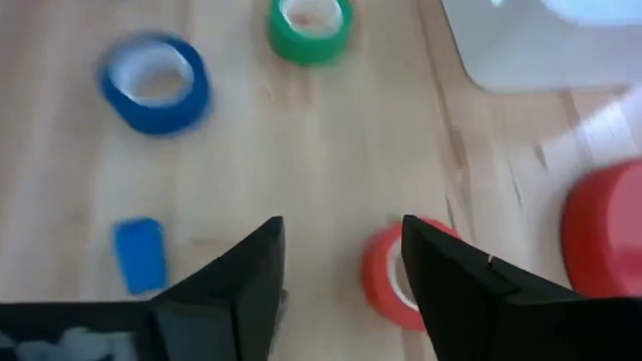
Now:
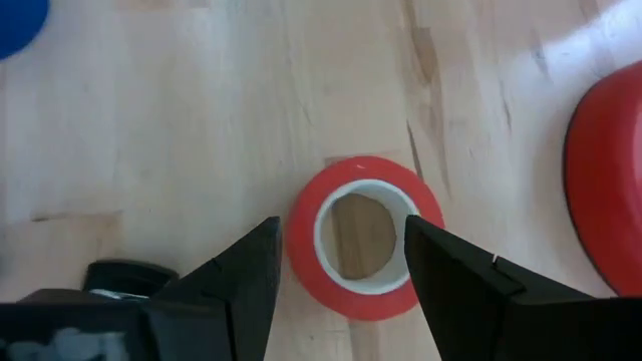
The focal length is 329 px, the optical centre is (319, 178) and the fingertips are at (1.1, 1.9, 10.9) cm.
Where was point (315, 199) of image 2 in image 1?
[388, 243]
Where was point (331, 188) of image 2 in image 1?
[394, 236]
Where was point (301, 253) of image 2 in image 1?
[378, 283]
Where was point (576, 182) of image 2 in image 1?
[570, 247]
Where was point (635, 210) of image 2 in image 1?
[613, 270]
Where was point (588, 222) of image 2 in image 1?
[580, 278]
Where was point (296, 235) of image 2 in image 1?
[373, 269]
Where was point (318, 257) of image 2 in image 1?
[391, 285]
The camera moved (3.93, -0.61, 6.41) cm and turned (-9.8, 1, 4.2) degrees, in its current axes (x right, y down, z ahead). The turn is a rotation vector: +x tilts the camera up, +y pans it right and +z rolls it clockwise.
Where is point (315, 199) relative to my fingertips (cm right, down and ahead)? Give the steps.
Match in image 1: (388, 243)
Lens distortion: small
Without the rotation = (388, 243) rotated by (9.8, -1, -4.2) degrees = (383, 181)
Shift in x = 383 − 315 = 68 px
Pixels from centre = 383 − 319 = 64 px
Depth = (focal length × move right − pixels from centre × move ahead) ÷ shift = (329 × 3.93 − 64 × 6.41) ÷ 68 = (1292.97 − 410.24) ÷ 68 = 882.73 ÷ 68 = 13.0 cm
Right of the camera = (x − centre x) × depth ÷ focal length = (315 − 319) × 13.0 ÷ 329 = -0.2 cm
Down from the camera = (y − centre y) × depth ÷ focal length = (199 − 178) × 13.0 ÷ 329 = 0.8 cm
Offset = (right, down, depth) − fingertips = (-0.2, 0.8, 13.0) − (1.1, 1.9, 10.9) = (-1.3, -1.1, 2.1) cm
Between the fingers? no
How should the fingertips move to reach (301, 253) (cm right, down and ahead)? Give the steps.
Match in image 1: (378, 283)
Lens distortion: small
Without the rotation = (378, 283) rotated by (9.8, -1, -4.2) degrees = (375, 219)
Shift in x = 375 − 301 = 74 px
Pixels from centre = 375 − 319 = 56 px
Depth = (focal length × move right − pixels from centre × move ahead) ÷ shift = (329 × 3.93 − 56 × 6.41) ÷ 74 = (1292.97 − 358.96) ÷ 74 = 934.01 ÷ 74 = 12.6 cm
Right of the camera = (x − centre x) × depth ÷ focal length = (301 − 319) × 12.6 ÷ 329 = -0.7 cm
Down from the camera = (y − centre y) × depth ÷ focal length = (253 − 178) × 12.6 ÷ 329 = 2.9 cm
Offset = (right, down, depth) − fingertips = (-0.7, 2.9, 12.6) − (1.1, 1.9, 10.9) = (-1.8, 1.0, 1.7) cm
Between the fingers? maybe
